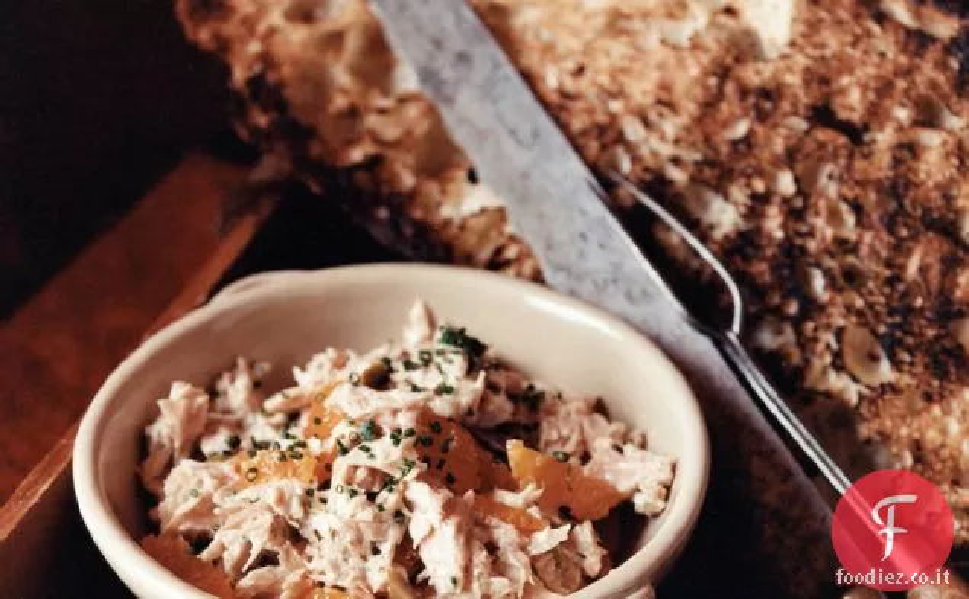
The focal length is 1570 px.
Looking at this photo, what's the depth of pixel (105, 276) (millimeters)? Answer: approximately 374mm
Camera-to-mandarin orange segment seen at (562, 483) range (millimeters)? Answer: approximately 297mm
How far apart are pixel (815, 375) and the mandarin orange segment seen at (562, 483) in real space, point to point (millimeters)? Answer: approximately 64mm
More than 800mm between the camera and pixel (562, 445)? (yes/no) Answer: no
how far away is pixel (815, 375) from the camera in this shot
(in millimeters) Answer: approximately 326mm
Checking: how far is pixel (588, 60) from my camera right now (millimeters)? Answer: approximately 339mm
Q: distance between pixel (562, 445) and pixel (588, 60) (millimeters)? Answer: approximately 86mm
